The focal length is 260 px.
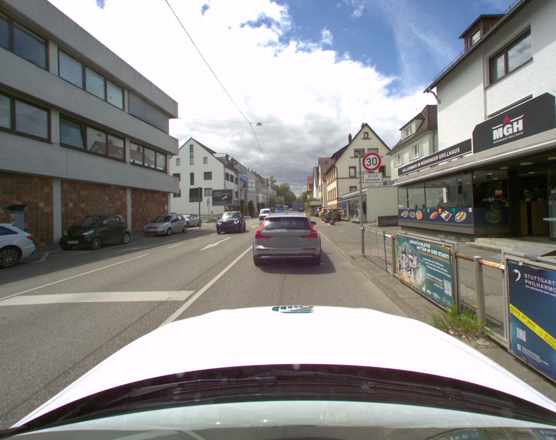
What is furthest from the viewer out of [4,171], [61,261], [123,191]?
[123,191]

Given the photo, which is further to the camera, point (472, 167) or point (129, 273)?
point (472, 167)

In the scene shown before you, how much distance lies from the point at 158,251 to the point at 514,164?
1275 cm

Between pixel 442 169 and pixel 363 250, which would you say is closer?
pixel 363 250

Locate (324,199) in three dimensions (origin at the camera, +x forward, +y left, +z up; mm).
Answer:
(52482, -9816, 4357)

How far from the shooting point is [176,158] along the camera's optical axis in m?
52.3

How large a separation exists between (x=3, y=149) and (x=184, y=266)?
10.7 m

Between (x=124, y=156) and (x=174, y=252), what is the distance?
1278 centimetres

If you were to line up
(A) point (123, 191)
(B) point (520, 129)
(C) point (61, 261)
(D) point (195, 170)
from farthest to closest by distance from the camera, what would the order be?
(D) point (195, 170) > (A) point (123, 191) > (C) point (61, 261) > (B) point (520, 129)

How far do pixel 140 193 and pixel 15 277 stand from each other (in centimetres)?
1451

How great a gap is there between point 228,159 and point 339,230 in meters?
42.1

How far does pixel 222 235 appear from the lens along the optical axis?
653 inches

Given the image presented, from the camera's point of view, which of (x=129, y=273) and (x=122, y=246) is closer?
(x=129, y=273)

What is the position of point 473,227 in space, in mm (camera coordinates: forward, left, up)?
(8765, -6940, -254)

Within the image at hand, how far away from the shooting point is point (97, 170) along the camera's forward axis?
16.0m

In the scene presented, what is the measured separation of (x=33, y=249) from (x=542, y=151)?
15.5 meters

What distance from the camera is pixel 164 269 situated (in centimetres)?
701

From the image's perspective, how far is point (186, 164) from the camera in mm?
52057

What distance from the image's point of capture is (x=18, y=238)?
28.4 feet

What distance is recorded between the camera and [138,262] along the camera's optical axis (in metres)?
8.39

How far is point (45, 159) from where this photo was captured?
12965 mm

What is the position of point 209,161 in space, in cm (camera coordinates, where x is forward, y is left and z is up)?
(5134, 1363, 1165)

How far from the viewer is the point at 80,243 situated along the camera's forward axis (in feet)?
37.9
